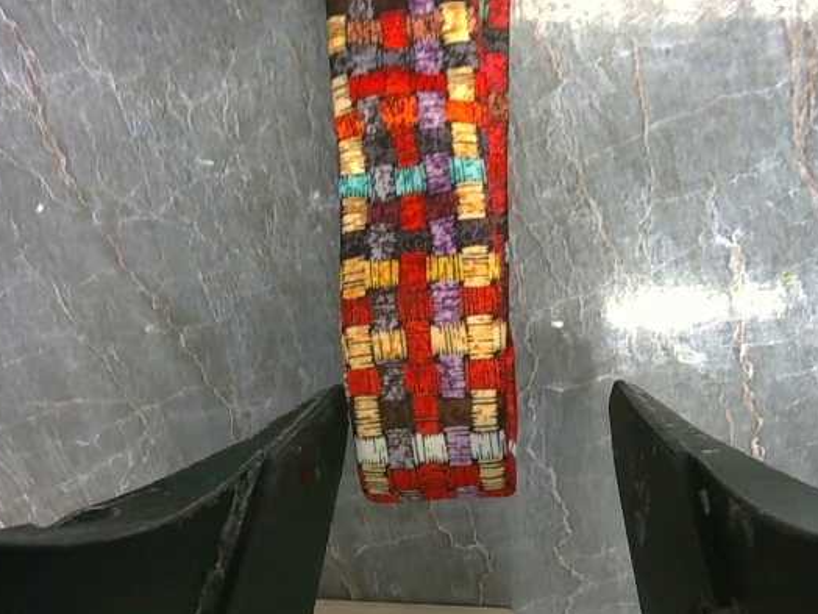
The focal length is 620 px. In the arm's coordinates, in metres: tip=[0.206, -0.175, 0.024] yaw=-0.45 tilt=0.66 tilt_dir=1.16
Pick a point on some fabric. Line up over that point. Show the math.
Fabric: pixel (419, 16)
Where the gripper would land: (478, 401)
Gap right in the image ~ -0.012 m
Gap up in the image ~ 0.087 m
Image right, in the arm's axes = (cos(yaw), sin(yaw)) = (cos(-0.45), sin(-0.45)) = (0.900, -0.435)
Image up, in the arm's axes = (-sin(yaw), cos(yaw)) = (0.435, 0.900)
Move = gap right * image right + gap up * image up = -0.012 * (0.900, -0.435) + 0.087 * (0.435, 0.900) = (0.027, 0.084) m
Goal = tip + move = (0.206, -0.175) + (0.027, 0.084) = (0.233, -0.091) m
Length of the move = sqrt(0.027**2 + 0.084**2) = 0.088 m
Lined up already (within 0.02 m)? 0.088 >= 0.02, so no
